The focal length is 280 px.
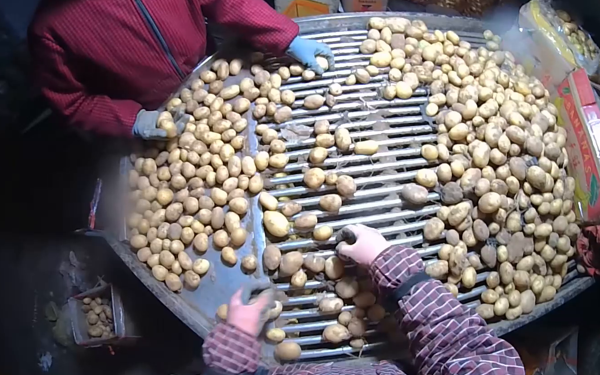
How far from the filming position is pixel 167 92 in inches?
27.86

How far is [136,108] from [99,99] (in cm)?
11.1

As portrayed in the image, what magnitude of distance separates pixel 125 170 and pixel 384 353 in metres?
0.817

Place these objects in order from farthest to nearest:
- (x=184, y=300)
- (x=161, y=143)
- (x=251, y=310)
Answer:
(x=161, y=143)
(x=184, y=300)
(x=251, y=310)

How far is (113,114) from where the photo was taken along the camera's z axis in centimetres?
57.6

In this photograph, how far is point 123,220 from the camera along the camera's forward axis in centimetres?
64.2

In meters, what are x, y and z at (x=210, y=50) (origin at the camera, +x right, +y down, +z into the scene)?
(-0.294, -0.450, 0.800)

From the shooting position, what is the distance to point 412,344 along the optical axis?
13.65 inches

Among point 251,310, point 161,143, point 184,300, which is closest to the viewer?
point 251,310

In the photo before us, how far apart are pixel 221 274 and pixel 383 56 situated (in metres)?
0.729

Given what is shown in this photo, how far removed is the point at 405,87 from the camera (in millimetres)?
687

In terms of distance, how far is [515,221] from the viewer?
494mm

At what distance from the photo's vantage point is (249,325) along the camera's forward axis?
0.401 meters

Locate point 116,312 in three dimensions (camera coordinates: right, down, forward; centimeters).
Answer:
(-60.8, 40.8, 70.0)

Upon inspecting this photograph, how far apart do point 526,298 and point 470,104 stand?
490 millimetres

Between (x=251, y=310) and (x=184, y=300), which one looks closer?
(x=251, y=310)

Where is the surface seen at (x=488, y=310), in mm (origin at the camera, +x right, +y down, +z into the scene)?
(416, 269, 467)

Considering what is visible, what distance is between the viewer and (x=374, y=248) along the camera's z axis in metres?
0.476

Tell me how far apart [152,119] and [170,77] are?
0.125 m

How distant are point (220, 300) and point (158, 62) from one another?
0.593 meters

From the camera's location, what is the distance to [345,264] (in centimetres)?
56.5
